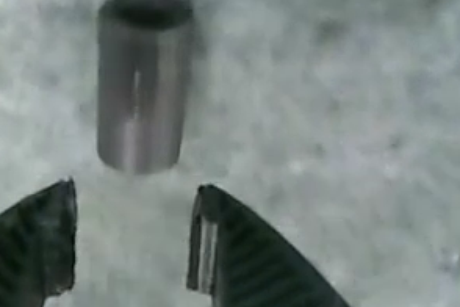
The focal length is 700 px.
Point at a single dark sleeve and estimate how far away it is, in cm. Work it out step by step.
Position in the image: (146, 80)
Opposite edges: (97, 80), (190, 80)
Size in the image = 190 - 97 = 93 px
Real size: about 1.9 cm
Depth = focal length * real size / size in the image = 700 * 1.9 / 93 = 14.3 cm
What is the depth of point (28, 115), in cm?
15.6
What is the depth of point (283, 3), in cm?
13.8
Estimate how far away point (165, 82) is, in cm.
13.7
